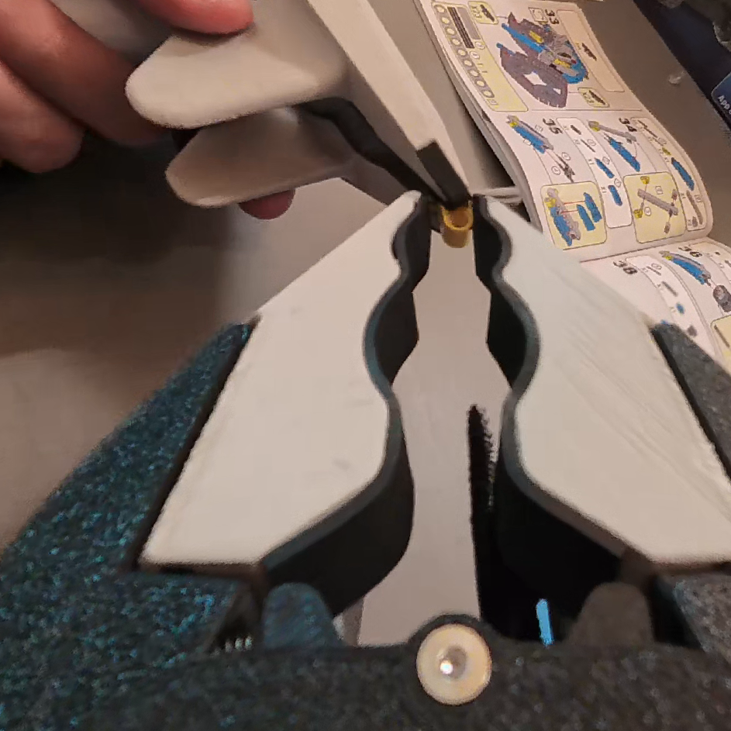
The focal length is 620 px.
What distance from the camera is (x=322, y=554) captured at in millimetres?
72

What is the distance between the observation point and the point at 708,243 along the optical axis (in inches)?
12.65

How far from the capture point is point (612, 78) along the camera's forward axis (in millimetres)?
350

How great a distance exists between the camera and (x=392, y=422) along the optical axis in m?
0.081

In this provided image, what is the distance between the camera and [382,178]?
0.160 metres
